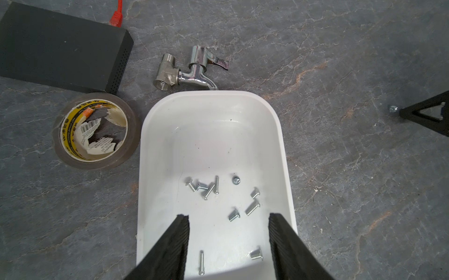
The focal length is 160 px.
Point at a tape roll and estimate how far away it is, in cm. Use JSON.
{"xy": [83, 105], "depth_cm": 21.4}
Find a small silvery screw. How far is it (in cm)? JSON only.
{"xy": [255, 204], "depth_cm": 22.7}
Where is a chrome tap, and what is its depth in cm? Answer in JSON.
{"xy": [170, 77], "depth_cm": 23.5}
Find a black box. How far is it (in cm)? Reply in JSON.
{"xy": [63, 50], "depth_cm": 21.8}
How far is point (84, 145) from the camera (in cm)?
21.3
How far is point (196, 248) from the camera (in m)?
0.208
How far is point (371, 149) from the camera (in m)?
0.281
